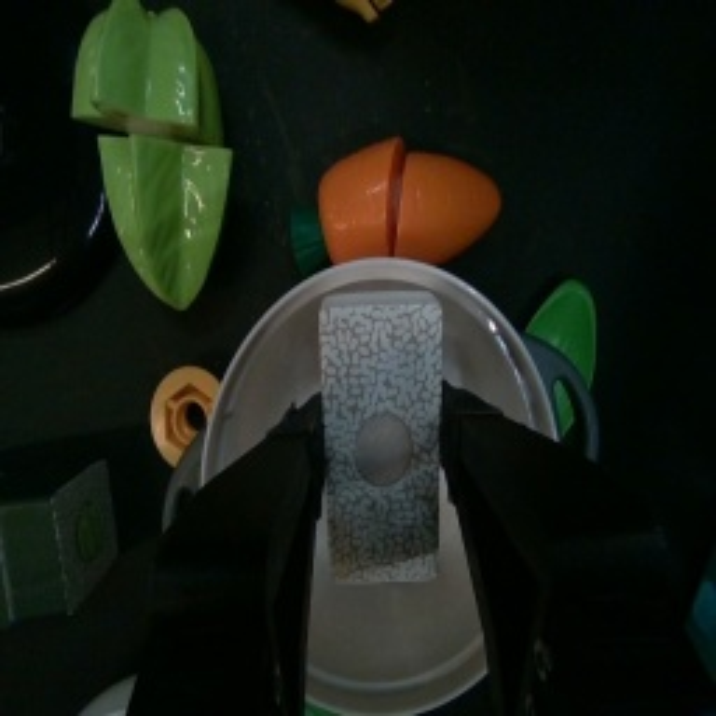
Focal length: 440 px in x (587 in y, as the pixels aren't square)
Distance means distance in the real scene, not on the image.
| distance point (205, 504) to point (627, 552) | 7.5 cm |
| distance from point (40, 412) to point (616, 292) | 31.4 cm |
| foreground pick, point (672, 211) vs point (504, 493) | point (504, 493) |
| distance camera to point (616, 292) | 24.6 cm |
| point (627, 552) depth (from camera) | 7.2 cm |
